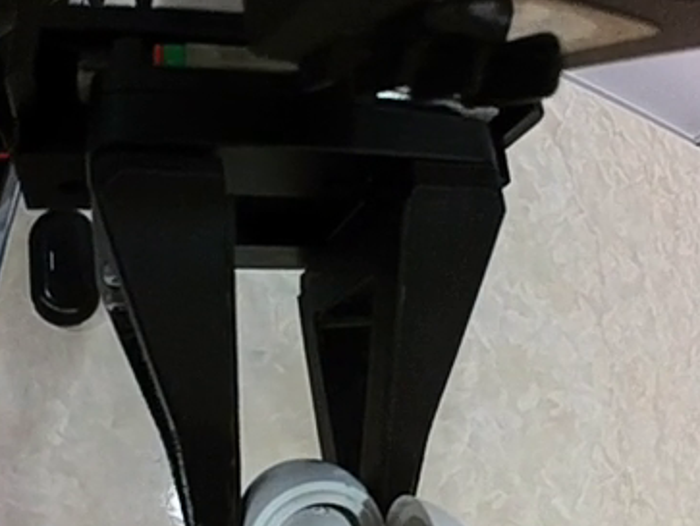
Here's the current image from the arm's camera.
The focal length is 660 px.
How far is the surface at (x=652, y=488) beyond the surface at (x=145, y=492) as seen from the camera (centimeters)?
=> Approx. 16.8 cm.
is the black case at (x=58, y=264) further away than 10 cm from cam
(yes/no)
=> Yes.
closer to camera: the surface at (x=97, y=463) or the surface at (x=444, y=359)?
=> The surface at (x=444, y=359).
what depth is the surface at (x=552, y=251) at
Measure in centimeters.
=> Approx. 52.2 cm.
